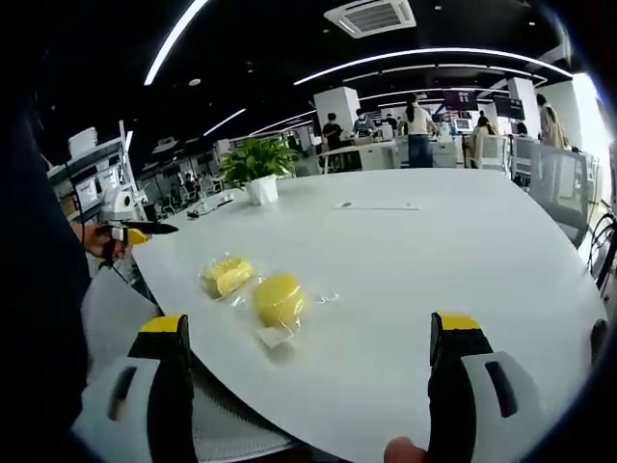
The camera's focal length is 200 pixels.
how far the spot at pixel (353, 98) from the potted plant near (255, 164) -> around 496.8 cm
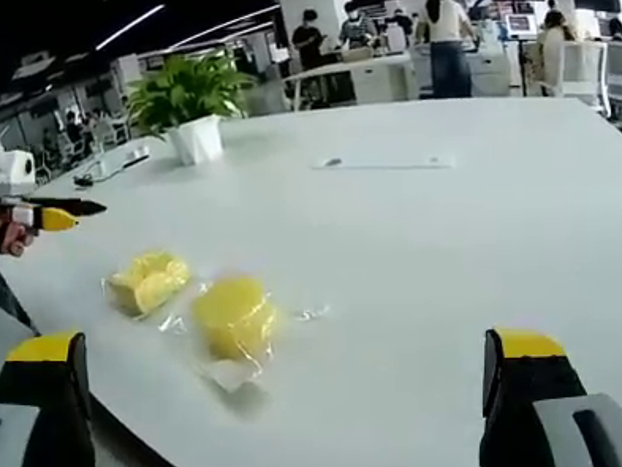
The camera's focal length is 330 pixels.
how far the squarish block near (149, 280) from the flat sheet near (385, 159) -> around 50.8 cm
